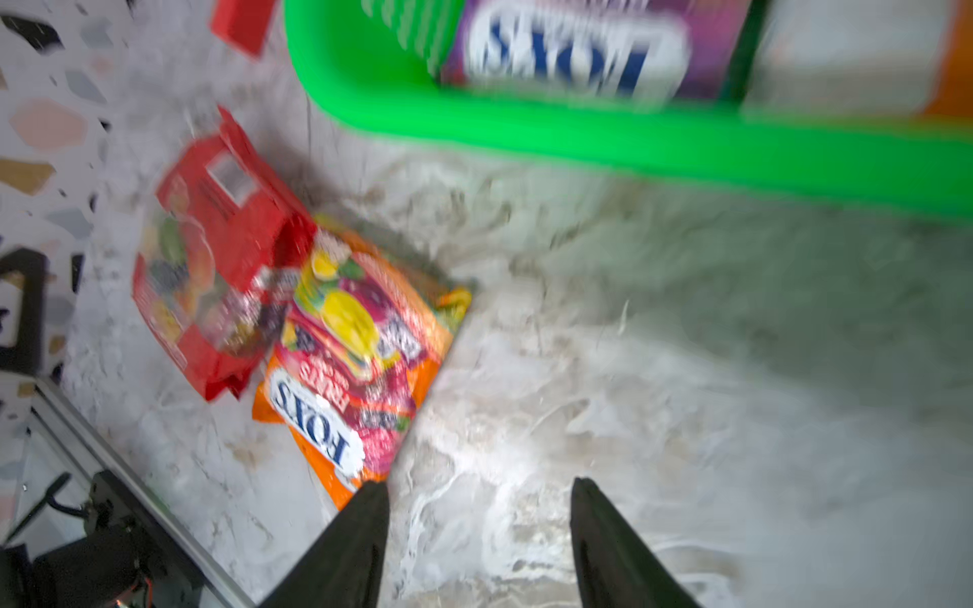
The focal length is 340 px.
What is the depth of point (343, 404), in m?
0.230
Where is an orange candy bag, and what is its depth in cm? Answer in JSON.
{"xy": [373, 319], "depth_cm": 21.9}
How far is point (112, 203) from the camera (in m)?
0.408
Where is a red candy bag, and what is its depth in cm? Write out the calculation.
Pixel: (228, 237)
Edge pixels: (178, 366), (258, 156)
Size in the image = √((258 - 178)² + (366 - 156)²) = 225 px
Actual size ≈ 16.8 cm
Depth = focal length × actual size / size in the image = 340 × 16.8 / 225 = 25.4 cm
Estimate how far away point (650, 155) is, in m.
0.094
